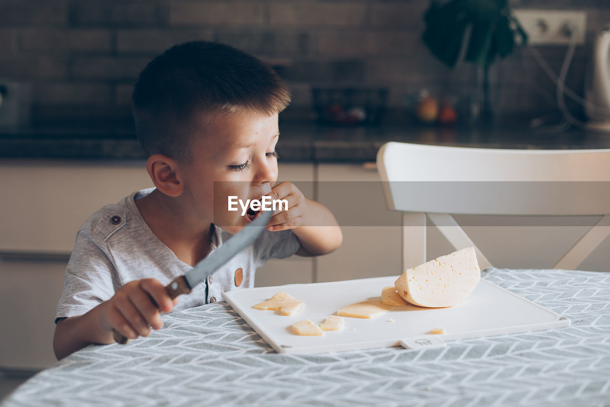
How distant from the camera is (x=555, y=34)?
1.84 m

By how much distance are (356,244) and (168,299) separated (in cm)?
96

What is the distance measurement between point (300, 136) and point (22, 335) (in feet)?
3.00

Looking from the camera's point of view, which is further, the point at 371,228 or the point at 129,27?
the point at 129,27

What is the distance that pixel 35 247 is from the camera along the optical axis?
145cm

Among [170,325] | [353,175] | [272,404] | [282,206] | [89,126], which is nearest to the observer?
[272,404]

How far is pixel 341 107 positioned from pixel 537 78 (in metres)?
0.68

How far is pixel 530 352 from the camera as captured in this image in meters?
0.50

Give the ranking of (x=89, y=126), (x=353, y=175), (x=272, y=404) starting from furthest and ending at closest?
(x=89, y=126)
(x=353, y=175)
(x=272, y=404)

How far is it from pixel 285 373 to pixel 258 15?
5.29 feet

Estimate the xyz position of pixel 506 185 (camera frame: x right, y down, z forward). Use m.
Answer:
(0.35, -0.03, 0.98)

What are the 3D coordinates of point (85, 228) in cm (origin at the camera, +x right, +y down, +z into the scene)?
(-30, 3, 78)

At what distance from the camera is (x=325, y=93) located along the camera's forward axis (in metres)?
1.78

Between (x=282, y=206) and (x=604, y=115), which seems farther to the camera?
(x=604, y=115)

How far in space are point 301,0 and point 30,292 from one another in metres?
1.21

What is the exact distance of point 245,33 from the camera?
6.18ft

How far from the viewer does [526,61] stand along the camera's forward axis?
1884mm

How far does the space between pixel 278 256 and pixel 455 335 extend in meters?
0.55

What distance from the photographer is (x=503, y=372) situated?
1.50 feet

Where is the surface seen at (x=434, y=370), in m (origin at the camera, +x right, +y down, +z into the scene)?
(0.11, 0.14, 0.46)

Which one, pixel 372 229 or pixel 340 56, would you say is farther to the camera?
pixel 340 56

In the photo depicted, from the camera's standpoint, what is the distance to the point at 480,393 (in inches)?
16.5

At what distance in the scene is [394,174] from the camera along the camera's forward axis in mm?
935
